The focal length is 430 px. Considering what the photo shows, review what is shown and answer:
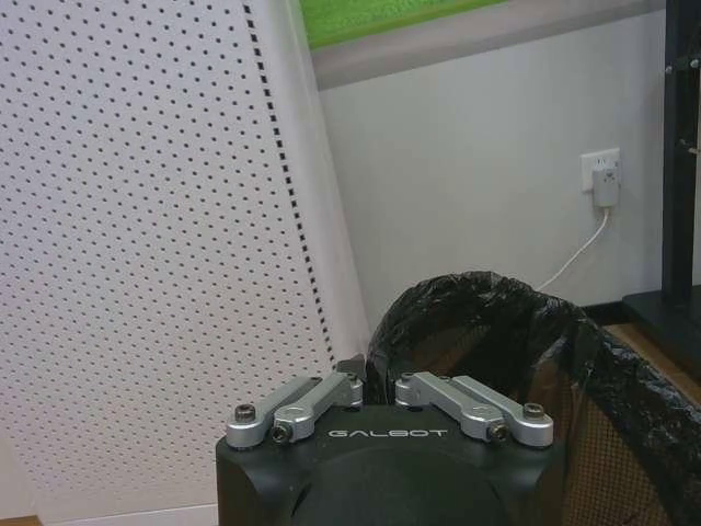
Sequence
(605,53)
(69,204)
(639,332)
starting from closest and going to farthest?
(69,204), (605,53), (639,332)

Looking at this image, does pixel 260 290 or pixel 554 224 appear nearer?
pixel 260 290

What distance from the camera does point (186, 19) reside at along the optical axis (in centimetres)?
44.2

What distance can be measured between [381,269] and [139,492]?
67.2 centimetres

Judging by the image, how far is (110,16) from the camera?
445 millimetres

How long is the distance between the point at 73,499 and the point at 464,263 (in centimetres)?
88.0

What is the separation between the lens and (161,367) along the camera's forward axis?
0.57 meters

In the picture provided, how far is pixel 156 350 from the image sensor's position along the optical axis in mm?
566

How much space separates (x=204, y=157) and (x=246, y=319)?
0.20 metres

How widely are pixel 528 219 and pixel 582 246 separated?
14.6cm

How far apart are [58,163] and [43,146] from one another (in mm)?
24

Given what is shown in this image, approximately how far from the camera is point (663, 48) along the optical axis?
2.873 ft

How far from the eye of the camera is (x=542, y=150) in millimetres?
954

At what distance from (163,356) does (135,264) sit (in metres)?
0.13

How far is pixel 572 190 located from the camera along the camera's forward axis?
97.6cm

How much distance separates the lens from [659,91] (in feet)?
2.95

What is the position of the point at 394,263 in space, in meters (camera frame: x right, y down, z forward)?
(0.105, -0.018, 1.065)

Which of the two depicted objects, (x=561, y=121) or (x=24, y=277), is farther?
(x=561, y=121)

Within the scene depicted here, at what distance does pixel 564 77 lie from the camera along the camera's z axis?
0.90 metres

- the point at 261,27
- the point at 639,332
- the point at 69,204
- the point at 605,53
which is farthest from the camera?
the point at 639,332

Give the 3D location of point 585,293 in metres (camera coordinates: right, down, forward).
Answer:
(0.572, 0.054, 1.052)

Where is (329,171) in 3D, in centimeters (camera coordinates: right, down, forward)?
(-3.7, -15.8, 68.6)

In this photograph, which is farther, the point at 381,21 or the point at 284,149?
the point at 381,21
